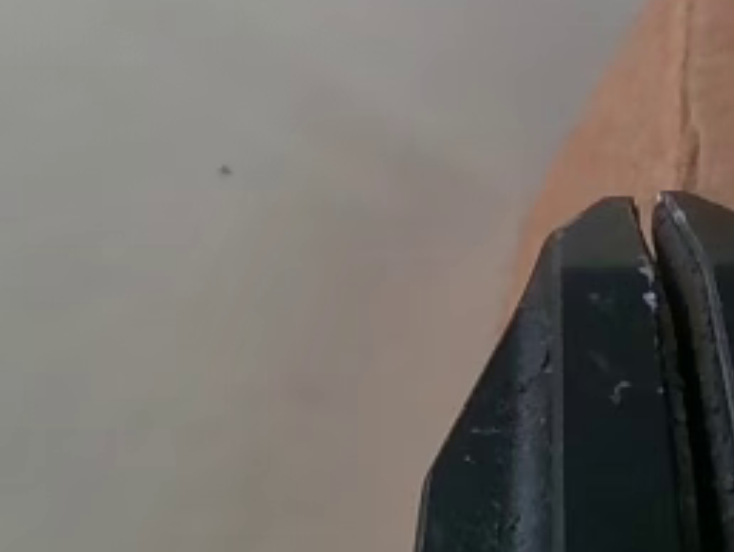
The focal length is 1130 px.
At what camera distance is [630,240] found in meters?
0.08

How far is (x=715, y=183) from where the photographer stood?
10.8 centimetres

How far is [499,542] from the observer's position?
0.06 m

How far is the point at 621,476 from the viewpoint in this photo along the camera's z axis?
0.06 metres

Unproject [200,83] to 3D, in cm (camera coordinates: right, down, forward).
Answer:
(-2.5, -3.0, 17.8)

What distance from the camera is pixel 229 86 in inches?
7.09

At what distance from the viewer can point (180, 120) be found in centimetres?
17.3

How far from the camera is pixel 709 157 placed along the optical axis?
0.359 feet

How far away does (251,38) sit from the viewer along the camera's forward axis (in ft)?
0.62

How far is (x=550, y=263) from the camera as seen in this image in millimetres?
77
